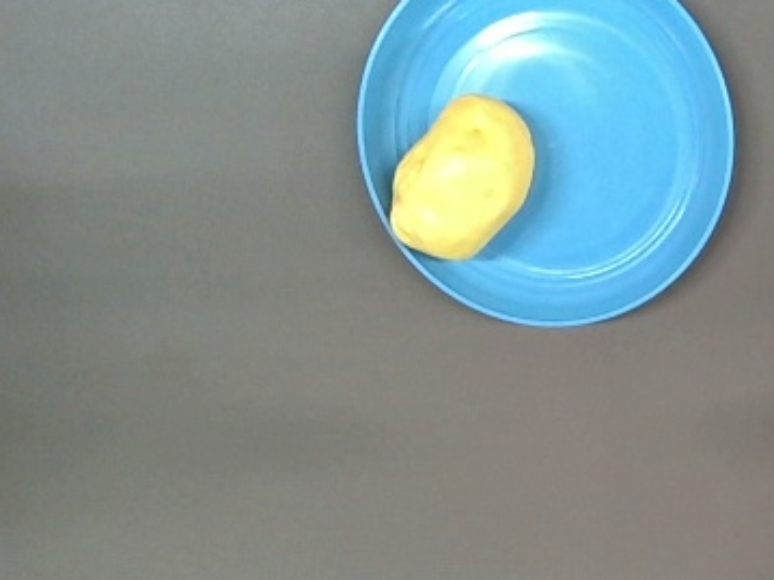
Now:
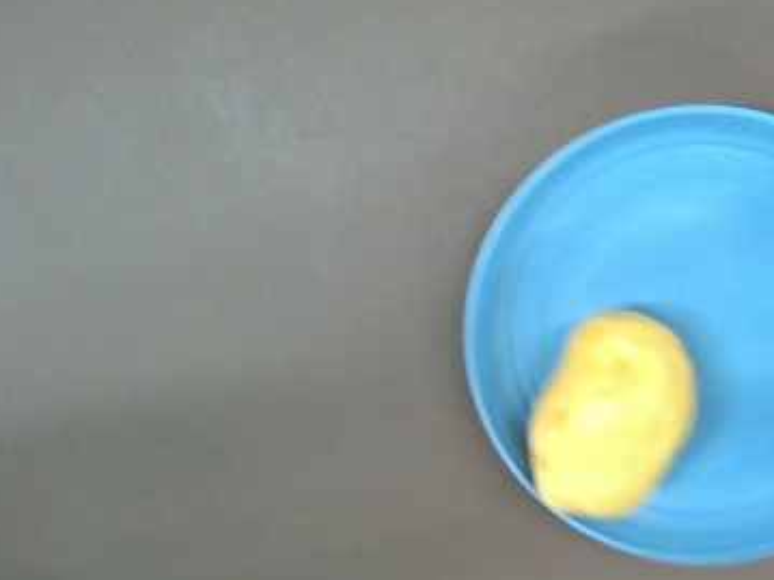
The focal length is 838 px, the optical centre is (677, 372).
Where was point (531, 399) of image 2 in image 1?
[404, 154]
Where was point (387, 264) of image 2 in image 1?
[309, 18]
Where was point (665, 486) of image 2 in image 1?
[501, 251]
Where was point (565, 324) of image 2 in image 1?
[444, 102]
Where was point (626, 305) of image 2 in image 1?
[495, 96]
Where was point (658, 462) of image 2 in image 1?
[491, 218]
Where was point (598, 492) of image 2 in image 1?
[438, 232]
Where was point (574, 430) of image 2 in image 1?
[429, 174]
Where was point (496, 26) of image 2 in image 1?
out of view
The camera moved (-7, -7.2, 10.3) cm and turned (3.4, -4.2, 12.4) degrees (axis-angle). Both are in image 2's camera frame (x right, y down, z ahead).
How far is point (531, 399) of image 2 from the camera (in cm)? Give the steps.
Match in image 1: (404, 154)
Lens distortion: small
With the camera's turn undone = (404, 154) rotated by (-3.4, 4.2, -12.4) degrees = (439, 265)
Shift in y = 265 - 399 = -134 px
Pixels from centre = 265 - 372 = -107 px
Depth = (focal length * move down - pixels from centre * move ahead) / shift = (838 * (-7.2) - (-107) * 10.3) / (-134) = (-6033.6 - (-1102.1)) / (-134) = -4931.5 / (-134) = 36.8 cm
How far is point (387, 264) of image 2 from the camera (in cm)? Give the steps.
Match in image 1: (309, 18)
Lens distortion: small
With the camera's turn undone = (309, 18) rotated by (-3.4, 4.2, -12.4) degrees = (328, 160)
Shift in y = 160 - 264 = -104 px
Pixels from centre = 160 - 372 = -212 px
Depth = (focal length * move down - pixels from centre * move ahead) / shift = (838 * (-7.2) - (-212) * 10.3) / (-104) = (-6033.6 - (-2183.6)) / (-104) = -3850 / (-104) = 37.0 cm
